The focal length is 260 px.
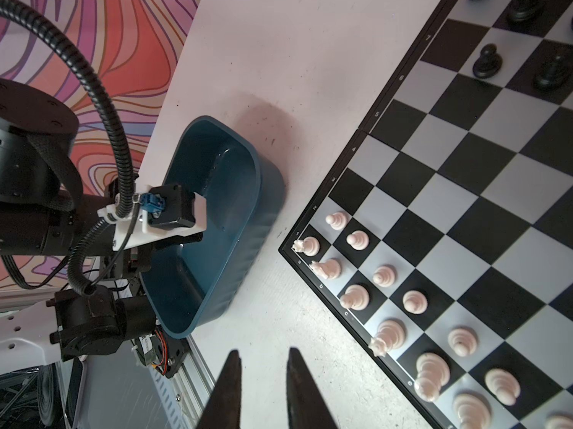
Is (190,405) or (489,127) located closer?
(489,127)

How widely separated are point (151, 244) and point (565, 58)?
0.34 meters

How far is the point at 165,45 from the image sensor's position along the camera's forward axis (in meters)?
0.50

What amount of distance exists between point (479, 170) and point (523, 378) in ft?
0.42

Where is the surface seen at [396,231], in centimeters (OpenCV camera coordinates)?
(8.9, 1.3, 22.3)

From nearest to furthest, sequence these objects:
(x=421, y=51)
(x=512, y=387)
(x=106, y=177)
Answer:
(x=512, y=387)
(x=421, y=51)
(x=106, y=177)

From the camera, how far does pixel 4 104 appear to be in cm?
14.4

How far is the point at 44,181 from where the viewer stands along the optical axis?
169 mm

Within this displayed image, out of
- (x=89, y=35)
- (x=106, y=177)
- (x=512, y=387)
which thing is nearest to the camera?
(x=512, y=387)

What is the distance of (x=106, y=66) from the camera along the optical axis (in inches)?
17.91

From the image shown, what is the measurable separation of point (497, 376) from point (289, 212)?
207mm

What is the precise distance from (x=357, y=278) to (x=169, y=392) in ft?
1.21

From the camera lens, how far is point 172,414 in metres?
0.38

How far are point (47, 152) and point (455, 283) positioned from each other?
29.4 cm

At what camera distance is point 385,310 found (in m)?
0.22

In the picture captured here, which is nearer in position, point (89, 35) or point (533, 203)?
point (533, 203)

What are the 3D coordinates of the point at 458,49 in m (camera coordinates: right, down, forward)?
(0.130, -0.119, 0.213)

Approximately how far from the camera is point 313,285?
10.15 inches

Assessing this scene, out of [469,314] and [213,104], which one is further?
[213,104]

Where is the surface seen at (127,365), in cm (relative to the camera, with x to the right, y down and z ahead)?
(-31.6, 27.9, 47.5)

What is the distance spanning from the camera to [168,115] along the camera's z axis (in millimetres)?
480

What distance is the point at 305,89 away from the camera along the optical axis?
306 mm

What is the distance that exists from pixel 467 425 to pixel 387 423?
84 mm
